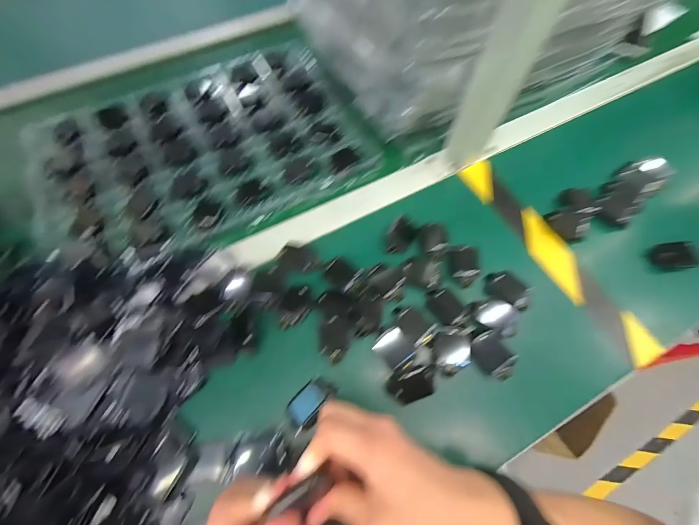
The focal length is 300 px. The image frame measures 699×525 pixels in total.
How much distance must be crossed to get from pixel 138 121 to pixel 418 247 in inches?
17.63

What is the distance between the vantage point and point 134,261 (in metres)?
0.34

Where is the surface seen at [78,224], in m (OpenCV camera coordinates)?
(-0.341, -0.048, 0.373)

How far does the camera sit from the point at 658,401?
946 millimetres

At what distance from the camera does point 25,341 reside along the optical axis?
28.4 cm

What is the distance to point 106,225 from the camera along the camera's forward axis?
371mm

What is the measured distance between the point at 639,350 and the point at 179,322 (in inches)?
19.36

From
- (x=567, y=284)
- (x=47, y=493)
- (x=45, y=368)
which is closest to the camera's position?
(x=47, y=493)

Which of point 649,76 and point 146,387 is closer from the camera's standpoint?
point 146,387

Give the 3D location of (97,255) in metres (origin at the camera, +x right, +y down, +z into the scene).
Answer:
(-0.295, -0.008, 0.347)

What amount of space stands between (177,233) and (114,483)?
0.818 ft

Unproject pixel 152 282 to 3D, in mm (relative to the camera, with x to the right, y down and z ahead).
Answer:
(-215, 22, 323)

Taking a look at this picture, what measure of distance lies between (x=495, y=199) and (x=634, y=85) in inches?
13.73

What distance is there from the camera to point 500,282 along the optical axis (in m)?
0.33

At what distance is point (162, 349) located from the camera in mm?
296

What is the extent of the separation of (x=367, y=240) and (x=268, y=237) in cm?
12.8

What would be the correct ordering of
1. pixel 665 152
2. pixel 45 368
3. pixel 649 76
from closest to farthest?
pixel 45 368
pixel 649 76
pixel 665 152

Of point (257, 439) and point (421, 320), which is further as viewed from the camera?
point (421, 320)

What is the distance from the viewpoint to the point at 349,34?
37.9cm

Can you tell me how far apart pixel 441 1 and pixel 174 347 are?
1.408 ft

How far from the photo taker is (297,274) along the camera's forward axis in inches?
13.41

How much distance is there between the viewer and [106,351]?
11.21 inches

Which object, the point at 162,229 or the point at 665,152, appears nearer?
the point at 162,229
